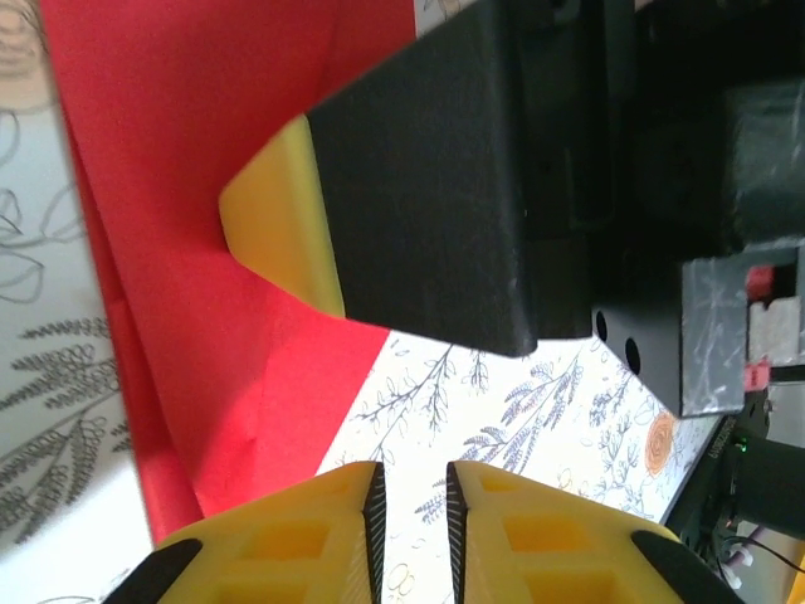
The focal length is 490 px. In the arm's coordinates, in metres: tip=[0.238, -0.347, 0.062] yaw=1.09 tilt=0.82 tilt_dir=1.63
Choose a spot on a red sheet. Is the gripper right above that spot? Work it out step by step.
Red sheet: pixel (242, 380)
Spot straight below the gripper: (293, 426)
Gap right in the picture ≈ -0.013 m
Gap up in the picture ≈ 0.015 m
Picture right, in the arm's axes = (cos(yaw), sin(yaw)) = (cos(1.09), sin(1.09)) = (0.462, 0.887)
Picture up, in the arm's axes = (-sin(yaw), cos(yaw)) = (-0.887, 0.462)
Move = gap right × picture right + gap up × picture up = -0.013 × (0.462, 0.887) + 0.015 × (-0.887, 0.462) = (-0.019, -0.005) m
Goal = tip + move = (0.238, -0.347) + (-0.019, -0.005) = (0.219, -0.352) m
Distance to move = √((-0.019)² + (-0.005)²) = 0.01965 m
Lined up (within 0.02 m)? 0.01965 < 0.02, so yes
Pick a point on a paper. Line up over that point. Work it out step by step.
Paper: pixel (73, 527)
Spot straight below the gripper: (293, 426)
Gap right in the picture ≈ -0.049 m
Gap up in the picture ≈ -0.010 m
Picture right, in the arm's axes = (cos(yaw), sin(yaw)) = (cos(1.09), sin(1.09)) = (0.462, 0.887)
Picture up, in the arm's axes = (-sin(yaw), cos(yaw)) = (-0.887, 0.462)
Move = gap right × picture right + gap up × picture up = -0.049 × (0.462, 0.887) + (-0.010) × (-0.887, 0.462) = (-0.014, -0.048) m
Goal = tip + move = (0.238, -0.347) + (-0.014, -0.048) = (0.224, -0.395) m
Distance to move = √((-0.014)² + (-0.048)²) = 0.050 m
Lined up to begin with (within 0.02 m)? 0.050 ≥ 0.02, so no
